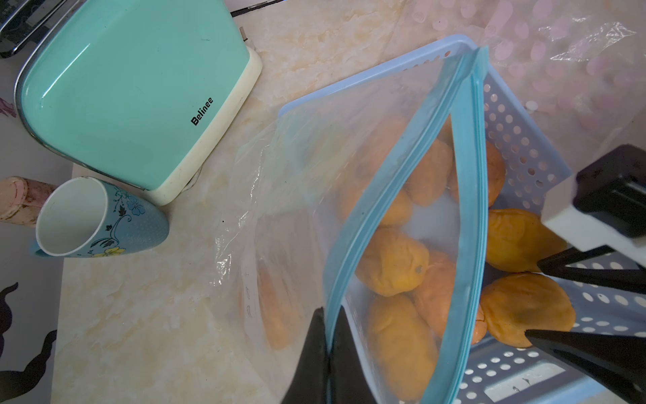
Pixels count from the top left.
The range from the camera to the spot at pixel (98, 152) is 23.4 cm.
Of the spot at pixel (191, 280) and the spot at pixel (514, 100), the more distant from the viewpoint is the spot at pixel (191, 280).
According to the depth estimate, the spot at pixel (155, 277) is 31.5 cm from the camera.
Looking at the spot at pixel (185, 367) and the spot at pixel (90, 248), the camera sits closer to the spot at pixel (90, 248).
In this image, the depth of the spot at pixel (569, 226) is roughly 13.0 cm.
